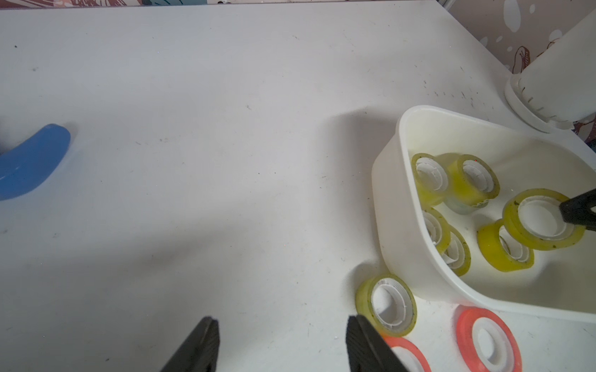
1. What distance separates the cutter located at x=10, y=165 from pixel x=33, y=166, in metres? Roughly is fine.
0.01 m.
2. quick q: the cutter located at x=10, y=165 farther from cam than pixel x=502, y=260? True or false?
False.
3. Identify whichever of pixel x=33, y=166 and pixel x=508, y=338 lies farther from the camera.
Pixel x=508, y=338.
